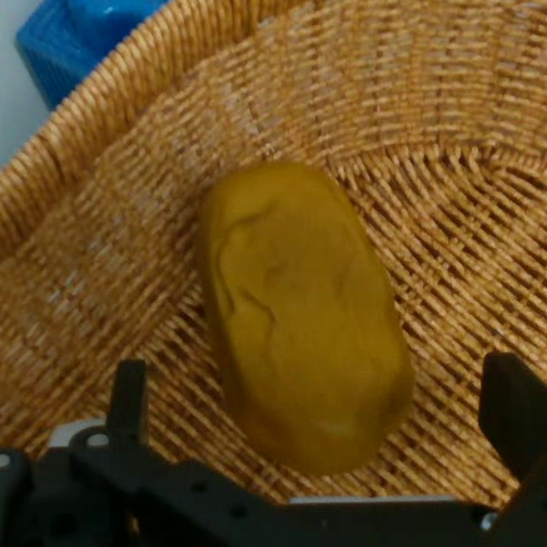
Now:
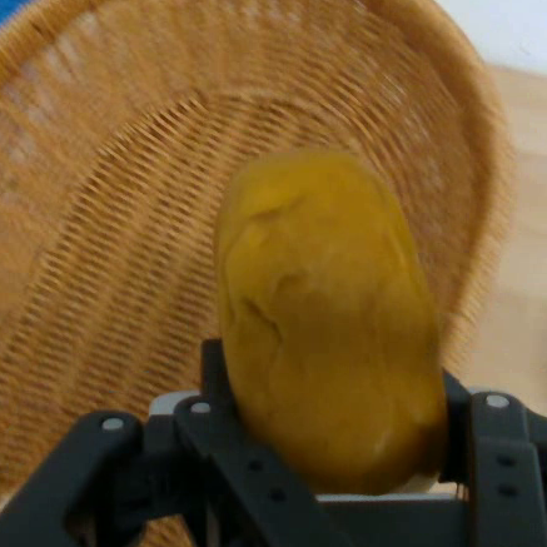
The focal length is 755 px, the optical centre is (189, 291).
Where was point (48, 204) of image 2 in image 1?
hidden
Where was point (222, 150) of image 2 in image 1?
[499, 255]
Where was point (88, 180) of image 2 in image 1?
hidden
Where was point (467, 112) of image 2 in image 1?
out of view
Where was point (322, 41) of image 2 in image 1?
out of view
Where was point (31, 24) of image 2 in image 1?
out of view
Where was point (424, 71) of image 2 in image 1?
out of view
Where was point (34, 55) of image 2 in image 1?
[284, 13]
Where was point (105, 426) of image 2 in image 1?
on the gripper
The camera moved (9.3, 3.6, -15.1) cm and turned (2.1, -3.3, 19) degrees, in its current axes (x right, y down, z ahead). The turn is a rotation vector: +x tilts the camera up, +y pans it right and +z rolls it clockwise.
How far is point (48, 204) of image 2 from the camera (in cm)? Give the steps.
In image 1: hidden, so can't triangulate
Estimated depth ≈ 41.3 cm
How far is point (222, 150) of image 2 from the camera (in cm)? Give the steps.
In image 1: (499, 255)
Lens distortion: small
With the camera's turn undone = (499, 255) rotated by (-2.1, 3.3, -19) degrees = (524, 173)
Disparity in x = 524 - 222 = 302 px
Pixels from centre = 524 - 189 = 335 px
Depth = (focal length · move right - pixels from centre · move ahead) / disparity = (755 · 9.3 - 335 · (-15.1)) / 302 = (7021.5 - (-5058.5)) / 302 = 12080 / 302 = 40.0 cm
